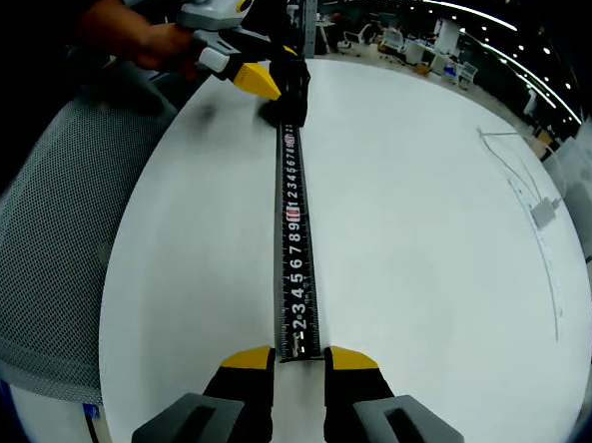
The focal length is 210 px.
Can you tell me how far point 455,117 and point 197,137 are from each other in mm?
434

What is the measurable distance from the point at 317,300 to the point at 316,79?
34.3 centimetres

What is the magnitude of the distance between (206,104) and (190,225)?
22.2 cm

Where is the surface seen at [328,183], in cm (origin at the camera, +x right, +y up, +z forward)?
(2.9, 3.4, 18.3)

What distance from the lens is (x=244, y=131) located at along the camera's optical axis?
0.224 meters

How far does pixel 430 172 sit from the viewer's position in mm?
196

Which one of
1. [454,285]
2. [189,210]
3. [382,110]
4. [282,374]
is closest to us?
[282,374]

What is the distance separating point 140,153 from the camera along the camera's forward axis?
0.235 m

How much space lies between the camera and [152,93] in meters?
0.248

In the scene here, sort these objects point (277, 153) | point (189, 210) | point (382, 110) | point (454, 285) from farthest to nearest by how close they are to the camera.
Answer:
point (382, 110) > point (277, 153) > point (189, 210) > point (454, 285)

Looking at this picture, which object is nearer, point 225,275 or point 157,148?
point 225,275

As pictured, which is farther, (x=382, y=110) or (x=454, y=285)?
(x=382, y=110)

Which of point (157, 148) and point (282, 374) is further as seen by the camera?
point (157, 148)

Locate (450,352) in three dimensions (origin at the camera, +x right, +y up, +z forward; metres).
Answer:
(0.120, -0.098, 0.107)

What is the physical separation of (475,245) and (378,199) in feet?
0.374

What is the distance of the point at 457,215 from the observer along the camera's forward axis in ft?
0.554

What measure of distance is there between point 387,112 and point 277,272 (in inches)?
10.51

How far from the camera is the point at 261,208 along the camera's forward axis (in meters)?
0.170

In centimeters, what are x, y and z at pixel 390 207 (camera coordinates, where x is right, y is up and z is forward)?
(8.2, 1.4, 17.1)

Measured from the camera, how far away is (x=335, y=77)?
311 millimetres

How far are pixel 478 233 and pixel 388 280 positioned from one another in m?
0.127

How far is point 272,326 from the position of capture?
0.124 metres

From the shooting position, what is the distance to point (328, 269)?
0.472 ft
